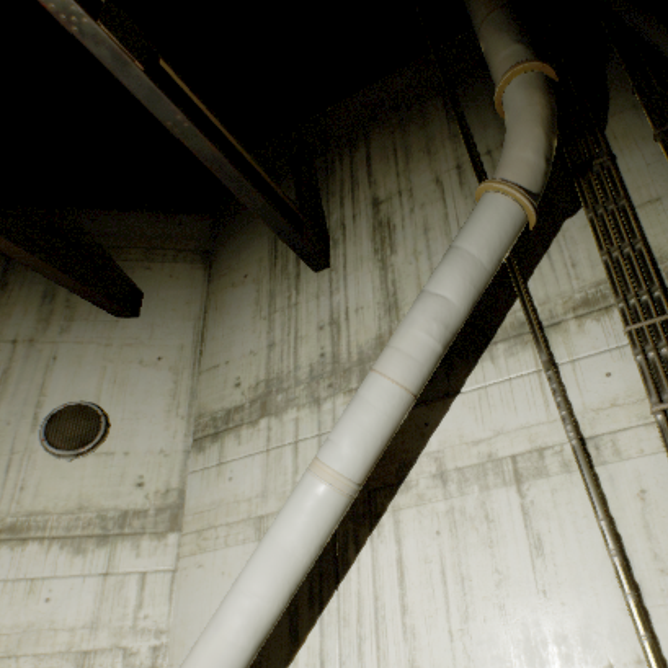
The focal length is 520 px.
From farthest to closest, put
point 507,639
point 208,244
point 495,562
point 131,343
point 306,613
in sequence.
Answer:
point 208,244
point 131,343
point 306,613
point 495,562
point 507,639

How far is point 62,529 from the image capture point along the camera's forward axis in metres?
6.73

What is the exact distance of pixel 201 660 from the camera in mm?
4159

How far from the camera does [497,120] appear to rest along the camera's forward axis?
715 centimetres

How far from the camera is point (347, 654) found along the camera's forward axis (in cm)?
476

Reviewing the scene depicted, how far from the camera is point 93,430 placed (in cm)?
743

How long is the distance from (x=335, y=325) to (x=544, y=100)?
11.5ft

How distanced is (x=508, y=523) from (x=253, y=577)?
7.54 feet

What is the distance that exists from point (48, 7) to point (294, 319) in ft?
12.8

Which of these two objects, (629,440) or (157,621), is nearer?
(629,440)

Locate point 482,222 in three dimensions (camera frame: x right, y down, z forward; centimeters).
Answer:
(136, -98, 470)

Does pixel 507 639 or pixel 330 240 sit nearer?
pixel 507 639

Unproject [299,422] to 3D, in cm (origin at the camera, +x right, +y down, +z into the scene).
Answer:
(-39, 112, 652)

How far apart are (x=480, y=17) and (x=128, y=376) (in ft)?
21.1

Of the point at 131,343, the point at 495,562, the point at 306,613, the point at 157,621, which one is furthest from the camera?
the point at 131,343

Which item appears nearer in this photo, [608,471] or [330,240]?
[608,471]

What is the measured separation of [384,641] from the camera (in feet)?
15.2

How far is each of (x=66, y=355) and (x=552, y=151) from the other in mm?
7013

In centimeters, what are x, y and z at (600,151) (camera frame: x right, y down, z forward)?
(302, -205, 579)

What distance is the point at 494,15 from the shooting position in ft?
19.1

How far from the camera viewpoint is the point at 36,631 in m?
6.09

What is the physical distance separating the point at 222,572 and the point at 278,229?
4247 millimetres

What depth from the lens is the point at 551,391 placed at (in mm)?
4776
